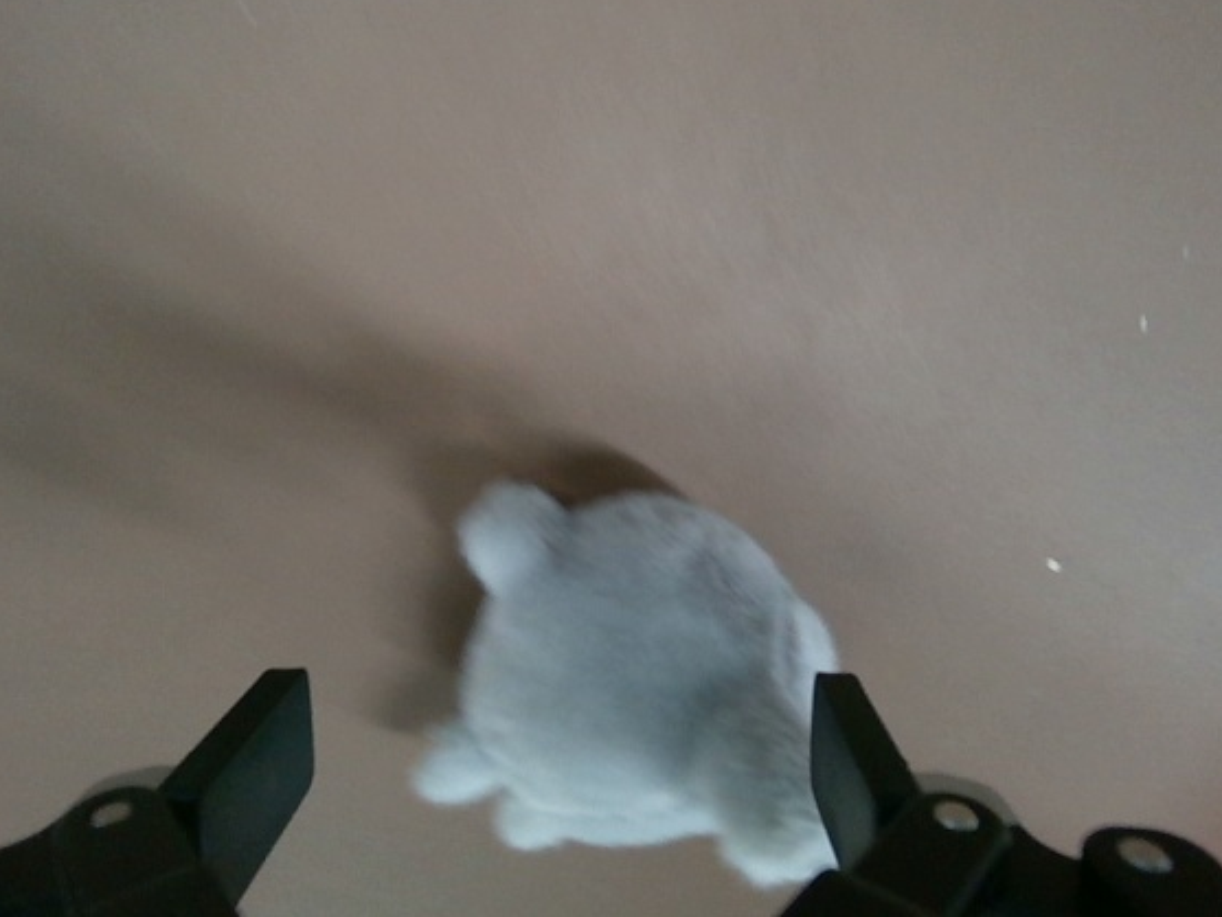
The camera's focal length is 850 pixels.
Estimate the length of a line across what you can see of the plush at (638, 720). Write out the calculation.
Physical size ≈ 9.0 cm
Edge pixels: (619, 845), (673, 496)
Apparent size = √((673 - 619)² + (845 - 496)²) = 353 px
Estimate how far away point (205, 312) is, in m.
0.200
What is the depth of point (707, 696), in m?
0.189
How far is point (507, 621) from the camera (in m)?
0.199
